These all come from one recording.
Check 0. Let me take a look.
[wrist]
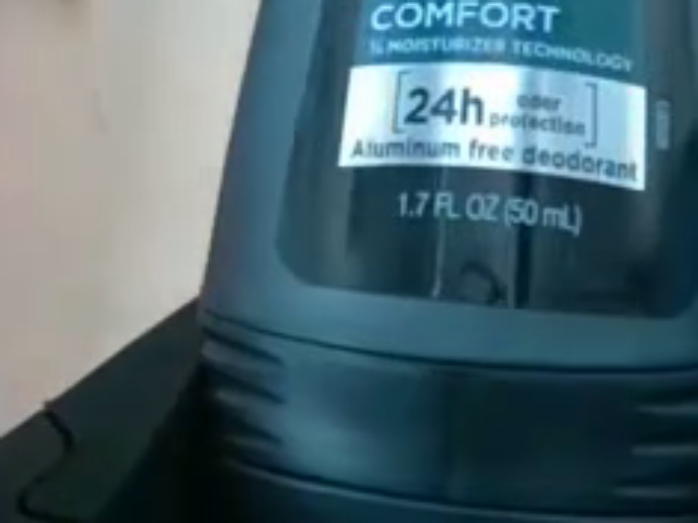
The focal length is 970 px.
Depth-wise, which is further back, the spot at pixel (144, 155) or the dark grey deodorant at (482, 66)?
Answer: the spot at pixel (144, 155)
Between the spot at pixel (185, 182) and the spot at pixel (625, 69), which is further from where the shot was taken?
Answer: the spot at pixel (185, 182)
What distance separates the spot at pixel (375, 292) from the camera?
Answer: ~2.9 inches
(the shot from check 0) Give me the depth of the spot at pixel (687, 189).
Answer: ~3.0 inches
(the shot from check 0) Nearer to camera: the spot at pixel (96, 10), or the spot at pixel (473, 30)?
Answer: the spot at pixel (473, 30)
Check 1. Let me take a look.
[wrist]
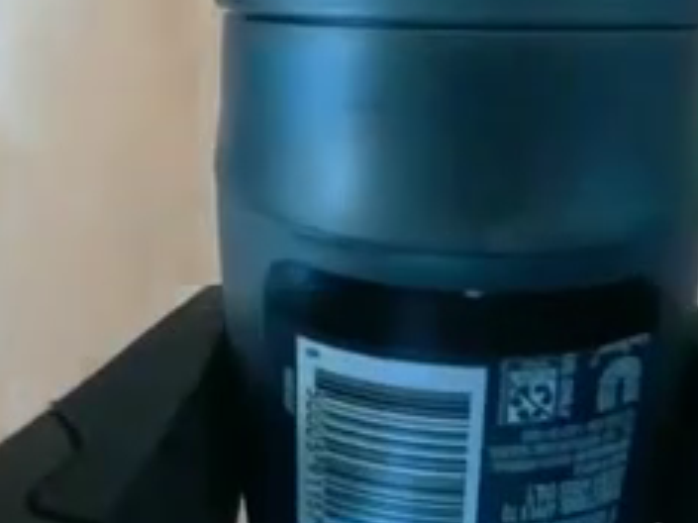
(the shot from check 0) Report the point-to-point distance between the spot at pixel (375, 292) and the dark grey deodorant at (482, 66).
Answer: ~0.8 inches
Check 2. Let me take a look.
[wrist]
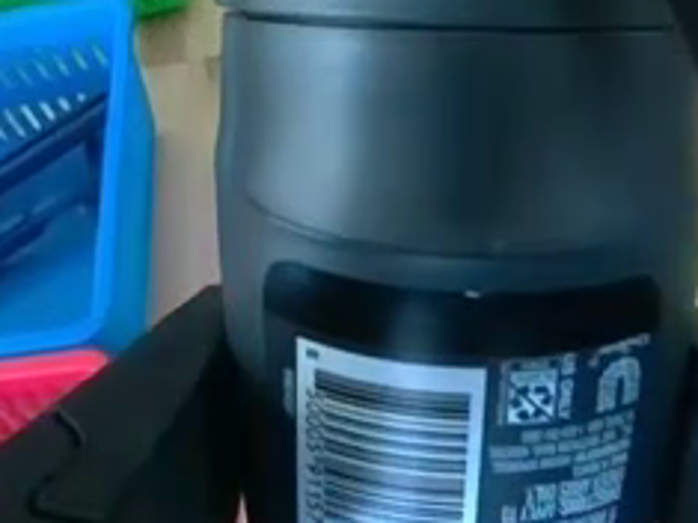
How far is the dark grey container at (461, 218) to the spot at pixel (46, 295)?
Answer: ~10.4 inches
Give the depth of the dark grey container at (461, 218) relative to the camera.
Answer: ~2.8 inches
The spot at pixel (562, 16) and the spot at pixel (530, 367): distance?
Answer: ~1.1 inches
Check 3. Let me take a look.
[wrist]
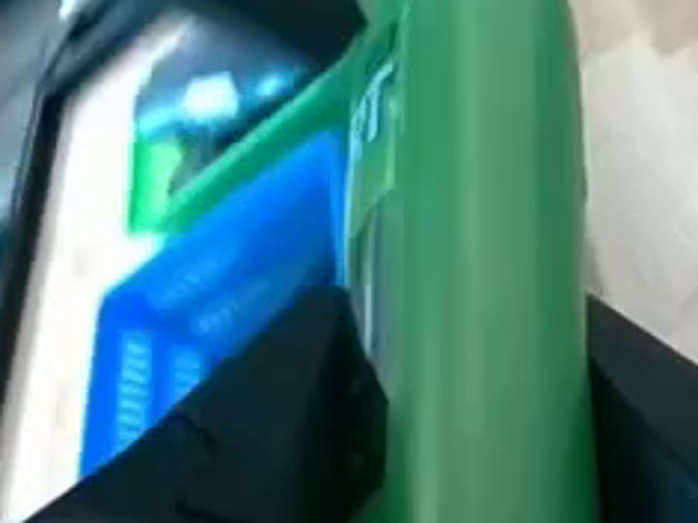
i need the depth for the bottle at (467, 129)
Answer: ~3.6 inches
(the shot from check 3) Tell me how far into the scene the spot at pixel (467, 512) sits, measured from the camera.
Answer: ~2.9 inches
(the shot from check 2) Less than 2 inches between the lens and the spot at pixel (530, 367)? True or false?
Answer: false
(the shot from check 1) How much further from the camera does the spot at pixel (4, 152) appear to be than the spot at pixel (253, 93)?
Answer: ~4.1 inches
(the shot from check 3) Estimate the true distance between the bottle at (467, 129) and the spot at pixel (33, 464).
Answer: ~19.9 inches
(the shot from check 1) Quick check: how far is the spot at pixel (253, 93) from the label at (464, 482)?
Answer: ~1.4 inches
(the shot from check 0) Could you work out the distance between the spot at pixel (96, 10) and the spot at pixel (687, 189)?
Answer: ~8.0 inches
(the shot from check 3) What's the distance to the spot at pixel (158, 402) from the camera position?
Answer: ~17.1 inches
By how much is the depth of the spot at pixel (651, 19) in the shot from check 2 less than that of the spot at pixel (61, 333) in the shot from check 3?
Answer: 20.4 inches
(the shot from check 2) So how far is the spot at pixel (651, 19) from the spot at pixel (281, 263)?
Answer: ~1.4 inches
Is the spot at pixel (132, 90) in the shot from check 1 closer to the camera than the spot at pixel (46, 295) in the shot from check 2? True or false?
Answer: true
